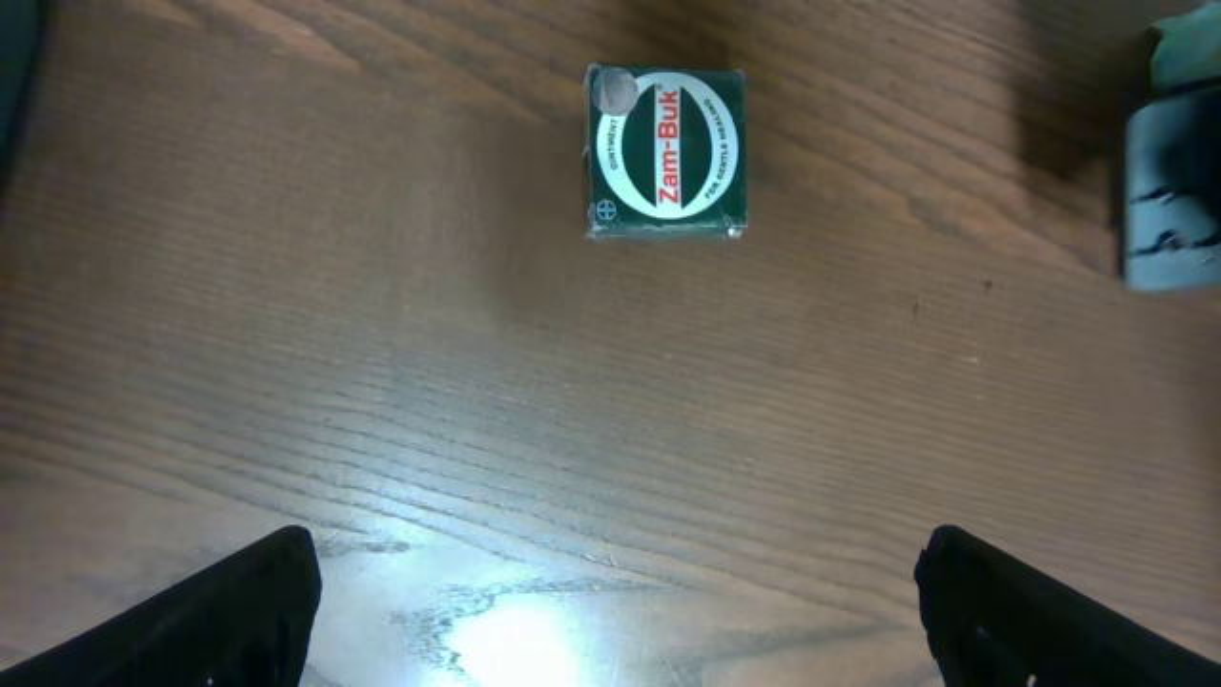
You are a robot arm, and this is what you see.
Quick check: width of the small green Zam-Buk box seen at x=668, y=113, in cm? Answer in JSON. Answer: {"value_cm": 6.2}
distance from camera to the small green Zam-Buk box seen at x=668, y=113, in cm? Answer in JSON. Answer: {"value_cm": 23.8}
